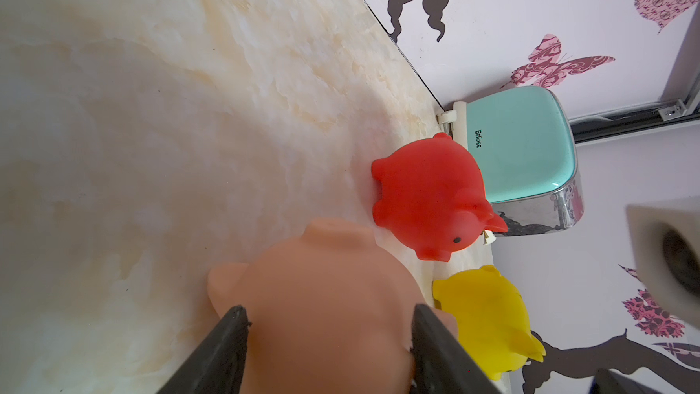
Does pointing the jaws straight at the yellow piggy bank at (484, 322) require an upward or a downward shift in the gripper camera image?
down
To get my fingers lined up with the red piggy bank at (431, 196), which way and how far do I move sideways?
96 mm right
How far must I push the gripper forward so the fingertips line up with the red piggy bank at (431, 196)?
roughly 144 mm
